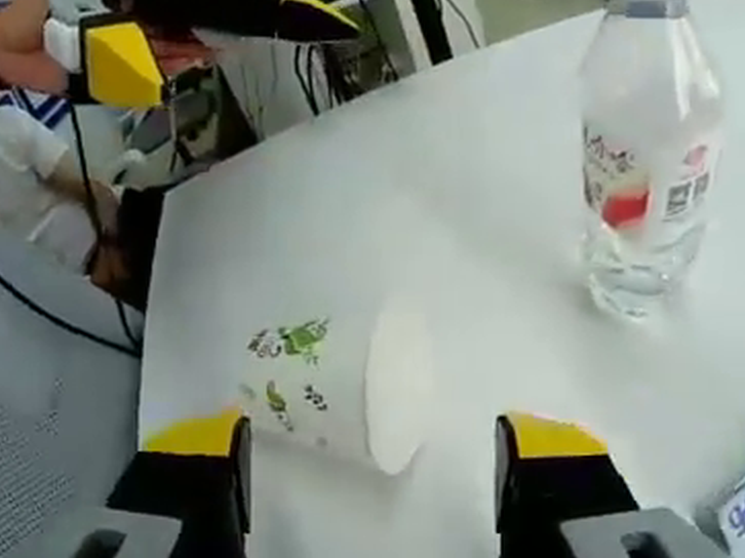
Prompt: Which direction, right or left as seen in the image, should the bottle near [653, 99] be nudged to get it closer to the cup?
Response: left

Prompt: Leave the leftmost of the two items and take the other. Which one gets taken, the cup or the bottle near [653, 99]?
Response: the bottle

